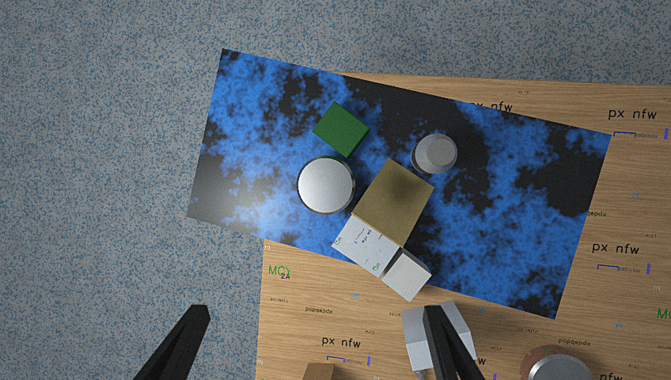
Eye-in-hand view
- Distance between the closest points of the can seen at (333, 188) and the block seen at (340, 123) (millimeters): 6
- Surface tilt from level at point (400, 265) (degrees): 1
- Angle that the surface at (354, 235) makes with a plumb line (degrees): 90
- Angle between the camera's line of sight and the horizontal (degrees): 82
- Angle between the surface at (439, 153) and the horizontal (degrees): 0
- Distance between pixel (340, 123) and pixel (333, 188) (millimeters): 91
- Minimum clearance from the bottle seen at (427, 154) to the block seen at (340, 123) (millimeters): 66
